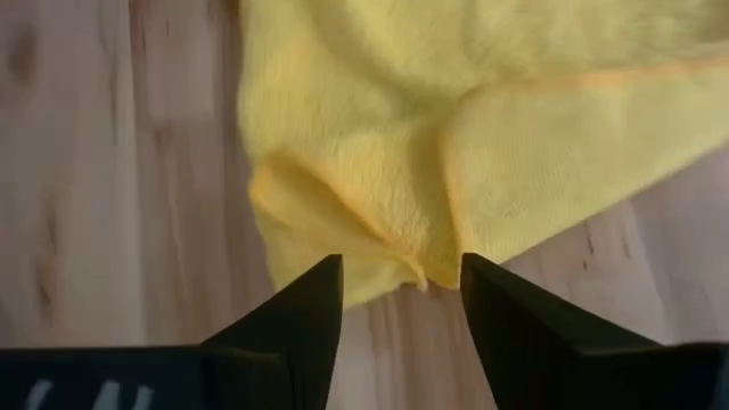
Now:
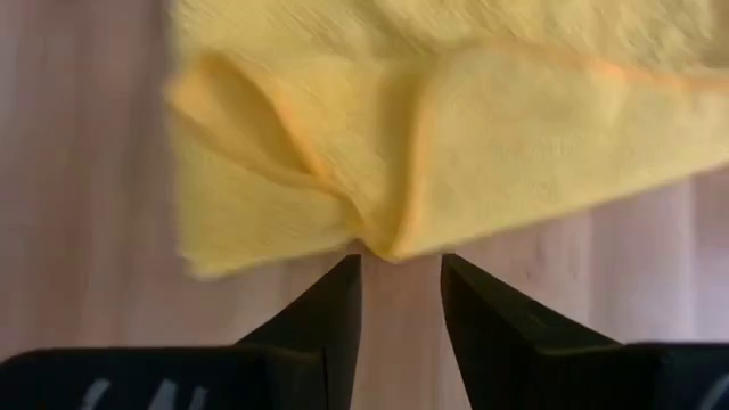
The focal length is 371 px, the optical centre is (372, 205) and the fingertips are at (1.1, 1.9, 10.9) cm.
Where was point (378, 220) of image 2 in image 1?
[435, 252]
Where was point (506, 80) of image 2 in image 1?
[510, 114]
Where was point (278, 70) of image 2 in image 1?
[325, 153]
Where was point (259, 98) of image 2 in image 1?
[315, 180]
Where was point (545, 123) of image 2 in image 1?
[557, 139]
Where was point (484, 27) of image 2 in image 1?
[481, 65]
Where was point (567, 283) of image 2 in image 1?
[623, 264]
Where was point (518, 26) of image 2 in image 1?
[511, 58]
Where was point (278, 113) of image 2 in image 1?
[333, 189]
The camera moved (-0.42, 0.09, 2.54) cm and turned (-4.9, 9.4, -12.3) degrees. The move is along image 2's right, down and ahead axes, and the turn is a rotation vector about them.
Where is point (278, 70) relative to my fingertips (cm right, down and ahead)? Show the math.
In image 1: (325, 153)
Lens distortion: small, but the point shifts too little to triangulate reliably
Estimated depth ≈ 13.8 cm
Right of the camera = (x - centre x) × depth / focal length = (278 - 372) × 13.8 / 371 = -3.5 cm
Down from the camera = (y - centre y) × depth / focal length = (70 - 205) × 13.8 / 371 = -5.0 cm
From the fingertips = (right, down, depth) - fingertips = (-3.5, -5.0, 13.8) - (1.1, 1.9, 10.9) = (-4.6, -6.9, 2.9) cm
Would closing now pinch that exact spot? no
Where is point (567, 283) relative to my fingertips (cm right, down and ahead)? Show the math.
In image 1: (623, 264)
Lens distortion: small
Corrected for the turn = (623, 264) rotated by (4.9, -9.4, 12.3) degrees = (527, 269)
Disparity in x = 527 - 567 = -40 px
Pixels from centre = 527 - 372 = 155 px
Depth = (focal length × move right - pixels from centre × move ahead) / disparity = (371 × (-0.42) - 155 × 2.54) / (-40) = (-155.82 - 393.7) / (-40) = -549.52 / (-40) = 13.7 cm
Right of the camera = (x - centre x) × depth / focal length = (567 - 372) × 13.7 / 371 = 7.2 cm
Down from the camera = (y - centre y) × depth / focal length = (283 - 205) × 13.7 / 371 = 2.9 cm
From the fingertips = (right, down, depth) - fingertips = (7.2, 2.9, 13.7) - (1.1, 1.9, 10.9) = (6.1, 1.0, 2.8) cm
Would closing now pinch that exact spot? no
